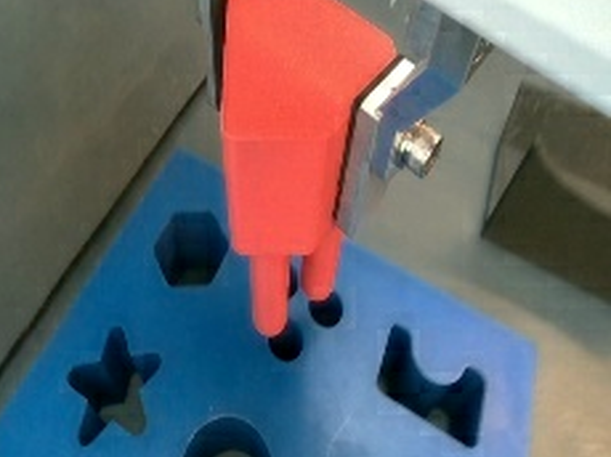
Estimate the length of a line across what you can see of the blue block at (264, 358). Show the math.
Physical size ≈ 25.7 cm
Opposite edges: (41, 358), (532, 358)
Size in the image = 532 - 41 = 491 px
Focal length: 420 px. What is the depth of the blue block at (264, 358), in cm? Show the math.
Depth = focal length × physical size / size in the image = 420 × 25.7 / 491 = 22.0 cm
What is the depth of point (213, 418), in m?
0.20
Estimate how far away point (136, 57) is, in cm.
33.4
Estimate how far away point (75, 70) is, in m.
0.29
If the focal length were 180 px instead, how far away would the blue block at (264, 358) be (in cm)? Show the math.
Depth = focal length × physical size / size in the image = 180 × 25.7 / 491 = 9.4 cm
